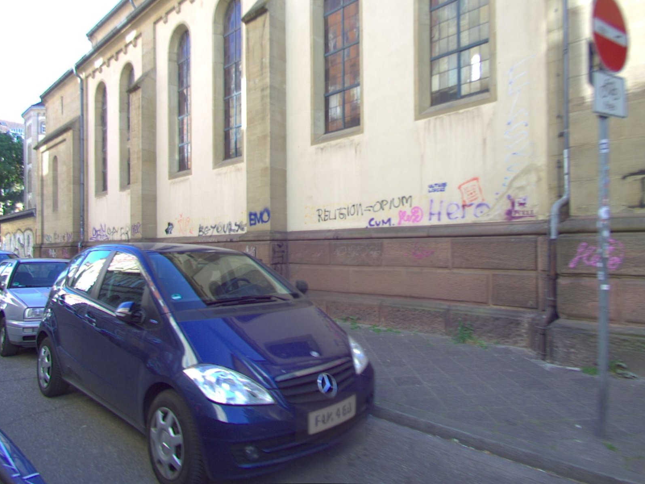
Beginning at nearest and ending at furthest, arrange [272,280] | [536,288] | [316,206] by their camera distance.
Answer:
[272,280] < [536,288] < [316,206]

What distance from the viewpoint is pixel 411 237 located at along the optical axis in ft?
22.0

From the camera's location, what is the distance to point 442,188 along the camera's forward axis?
6.48 metres

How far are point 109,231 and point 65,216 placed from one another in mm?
3869

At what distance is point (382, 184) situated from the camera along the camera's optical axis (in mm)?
7193

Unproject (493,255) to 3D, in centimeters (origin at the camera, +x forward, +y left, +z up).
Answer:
(580, -245, -19)

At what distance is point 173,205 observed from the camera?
12063 millimetres

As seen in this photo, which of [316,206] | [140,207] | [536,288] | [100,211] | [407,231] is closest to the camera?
[536,288]

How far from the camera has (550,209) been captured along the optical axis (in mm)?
5443

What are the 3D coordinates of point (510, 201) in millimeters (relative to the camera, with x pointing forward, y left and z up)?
(5822, -2697, 573)

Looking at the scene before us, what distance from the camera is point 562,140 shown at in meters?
5.27

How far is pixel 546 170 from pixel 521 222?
0.74 m

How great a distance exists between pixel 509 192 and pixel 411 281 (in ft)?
6.54

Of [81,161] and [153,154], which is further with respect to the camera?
[81,161]

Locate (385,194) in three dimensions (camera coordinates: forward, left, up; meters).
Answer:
(7.19, -1.12, 0.82)

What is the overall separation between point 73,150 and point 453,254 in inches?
654

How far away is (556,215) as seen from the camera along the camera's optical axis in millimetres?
5039

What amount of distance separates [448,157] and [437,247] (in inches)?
54.9

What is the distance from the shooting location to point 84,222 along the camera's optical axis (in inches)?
656

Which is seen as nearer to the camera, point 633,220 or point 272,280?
point 272,280

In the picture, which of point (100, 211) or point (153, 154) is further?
point (100, 211)

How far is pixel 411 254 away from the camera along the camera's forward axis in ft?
21.9

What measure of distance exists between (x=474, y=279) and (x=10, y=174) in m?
45.5
